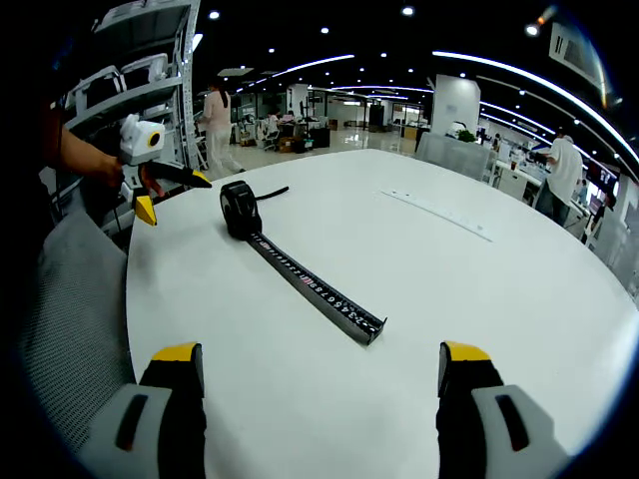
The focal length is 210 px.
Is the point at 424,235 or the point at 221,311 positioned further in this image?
the point at 424,235

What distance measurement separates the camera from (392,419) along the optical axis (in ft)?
0.409

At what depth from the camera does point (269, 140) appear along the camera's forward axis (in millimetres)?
4735

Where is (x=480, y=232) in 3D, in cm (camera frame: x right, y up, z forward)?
(35.1, 3.3, 37.5)

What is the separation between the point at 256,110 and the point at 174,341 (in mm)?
7194

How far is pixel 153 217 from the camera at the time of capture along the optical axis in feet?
0.675

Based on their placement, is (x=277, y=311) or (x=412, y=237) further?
(x=412, y=237)

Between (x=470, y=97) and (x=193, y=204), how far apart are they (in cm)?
639.4

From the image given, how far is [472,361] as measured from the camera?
74 mm

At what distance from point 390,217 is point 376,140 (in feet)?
17.997

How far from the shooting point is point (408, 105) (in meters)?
5.134

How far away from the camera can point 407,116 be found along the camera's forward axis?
208.32 inches

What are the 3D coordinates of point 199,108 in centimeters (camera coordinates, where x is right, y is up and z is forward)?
(-369.8, 413.1, 446.0)

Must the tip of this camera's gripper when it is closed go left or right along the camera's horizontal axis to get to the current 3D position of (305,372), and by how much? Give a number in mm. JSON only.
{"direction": "left", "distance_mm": 20}

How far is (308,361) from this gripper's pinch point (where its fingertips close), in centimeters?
6.8

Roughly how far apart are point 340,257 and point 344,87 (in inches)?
290.72

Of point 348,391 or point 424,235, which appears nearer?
point 348,391

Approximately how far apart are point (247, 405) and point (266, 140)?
5.578 m

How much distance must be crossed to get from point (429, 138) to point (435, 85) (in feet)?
16.701

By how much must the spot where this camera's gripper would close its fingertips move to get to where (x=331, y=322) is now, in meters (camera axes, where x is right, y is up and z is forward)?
(0.005, -0.018, 0.086)

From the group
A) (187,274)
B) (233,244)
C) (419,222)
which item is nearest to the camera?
(187,274)

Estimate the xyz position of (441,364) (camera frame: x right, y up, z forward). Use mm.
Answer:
(65, -65, 89)

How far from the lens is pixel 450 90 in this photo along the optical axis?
3.626m

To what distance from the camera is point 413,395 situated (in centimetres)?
14.1

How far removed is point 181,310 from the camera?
208 millimetres

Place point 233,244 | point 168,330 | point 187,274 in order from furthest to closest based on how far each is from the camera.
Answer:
point 233,244
point 187,274
point 168,330

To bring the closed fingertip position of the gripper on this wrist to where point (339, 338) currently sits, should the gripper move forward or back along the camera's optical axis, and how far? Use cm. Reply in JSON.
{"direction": "forward", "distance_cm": 7.0}
